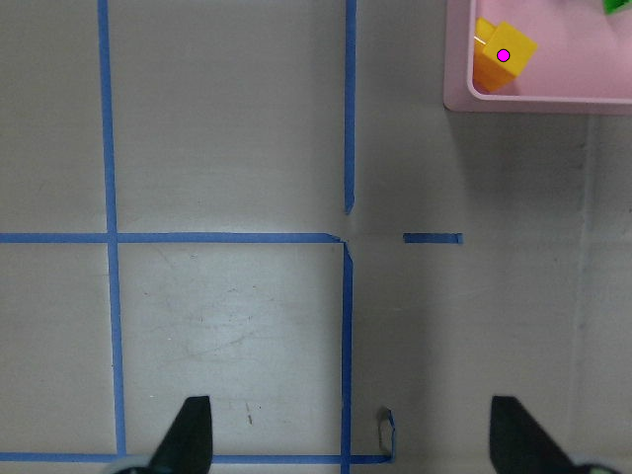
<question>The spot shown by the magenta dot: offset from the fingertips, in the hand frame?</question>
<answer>Roughly 141mm right, 184mm up and 245mm forward.</answer>
